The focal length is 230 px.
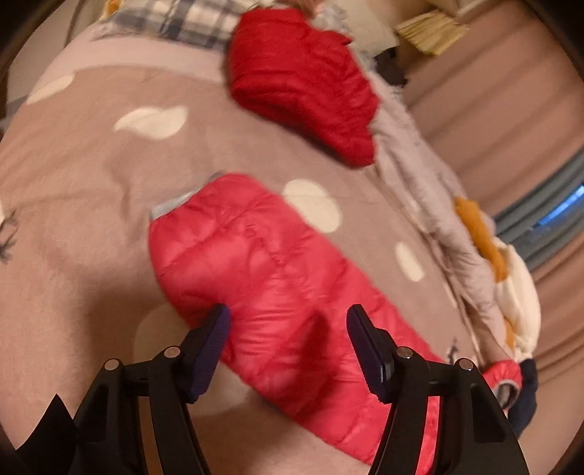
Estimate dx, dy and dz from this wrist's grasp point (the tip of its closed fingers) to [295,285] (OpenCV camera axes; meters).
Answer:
(0.002, -0.014, 0.003)

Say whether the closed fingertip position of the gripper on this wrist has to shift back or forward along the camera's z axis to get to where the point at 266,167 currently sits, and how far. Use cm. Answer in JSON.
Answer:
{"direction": "forward", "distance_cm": 7.8}

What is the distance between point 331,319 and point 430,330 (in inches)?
8.50

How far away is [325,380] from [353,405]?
2.7cm

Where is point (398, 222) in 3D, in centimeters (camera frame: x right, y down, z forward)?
(17.6, -4.6, 34.0)

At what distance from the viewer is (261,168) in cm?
20.4

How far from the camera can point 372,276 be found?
22.5 cm

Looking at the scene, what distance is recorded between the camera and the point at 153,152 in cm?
13.8

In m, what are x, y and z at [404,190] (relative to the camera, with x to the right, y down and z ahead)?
(0.256, -0.137, 0.454)

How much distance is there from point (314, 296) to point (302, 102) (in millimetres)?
225

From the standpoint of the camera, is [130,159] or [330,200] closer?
[130,159]

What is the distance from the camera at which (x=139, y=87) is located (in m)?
0.156

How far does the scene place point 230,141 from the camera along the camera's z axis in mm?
196

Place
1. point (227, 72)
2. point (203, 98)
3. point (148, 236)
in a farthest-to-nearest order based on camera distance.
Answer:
point (227, 72), point (203, 98), point (148, 236)

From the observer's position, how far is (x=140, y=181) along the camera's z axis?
123 mm

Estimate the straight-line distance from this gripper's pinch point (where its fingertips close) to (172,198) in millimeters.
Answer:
107

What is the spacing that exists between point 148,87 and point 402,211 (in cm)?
43.6

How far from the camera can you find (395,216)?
345 mm

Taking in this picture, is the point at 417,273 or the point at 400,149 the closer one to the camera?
the point at 417,273

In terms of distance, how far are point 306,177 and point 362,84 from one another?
263 millimetres

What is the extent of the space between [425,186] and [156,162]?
21.74 inches

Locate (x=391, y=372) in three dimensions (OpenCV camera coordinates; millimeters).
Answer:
(35, 43, 66)

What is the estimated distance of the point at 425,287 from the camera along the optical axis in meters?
0.300

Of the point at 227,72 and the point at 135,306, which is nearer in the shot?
the point at 135,306

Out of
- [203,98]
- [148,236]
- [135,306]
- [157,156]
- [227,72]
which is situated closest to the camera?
[135,306]

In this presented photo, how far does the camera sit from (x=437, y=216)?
1.468ft

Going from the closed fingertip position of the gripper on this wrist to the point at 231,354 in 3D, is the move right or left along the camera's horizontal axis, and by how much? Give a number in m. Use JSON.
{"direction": "left", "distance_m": 0.031}
